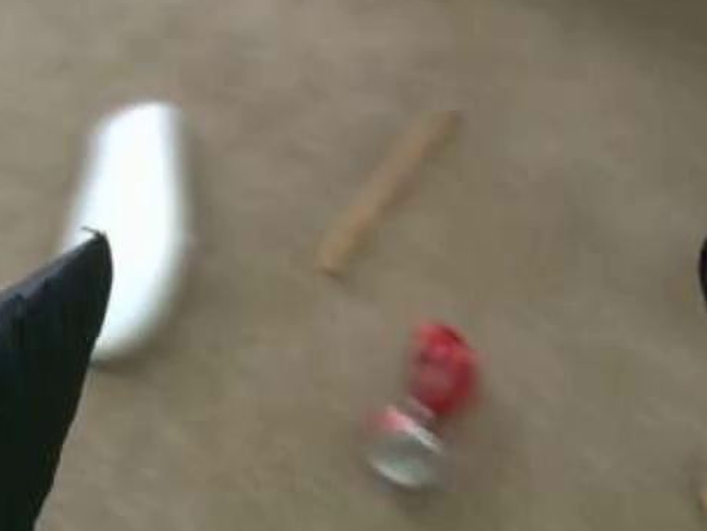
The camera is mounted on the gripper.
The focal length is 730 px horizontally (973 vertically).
Report the depth value at the spot at x=303, y=358.
56.2 centimeters
How far into the scene is the spot at x=412, y=17, counting from the camera?
91.5 centimeters
Estimate the distance that separates the spot at x=412, y=17 and the spot at x=531, y=126.
21.4 centimeters
Tell me the distance from the camera to the spot at x=552, y=5.
97.5 centimeters
Checking: how far is the spot at x=437, y=214 from the spot at x=552, y=5?
41.8 centimeters
Depth to the spot at x=481, y=340, please.
59.2 centimeters
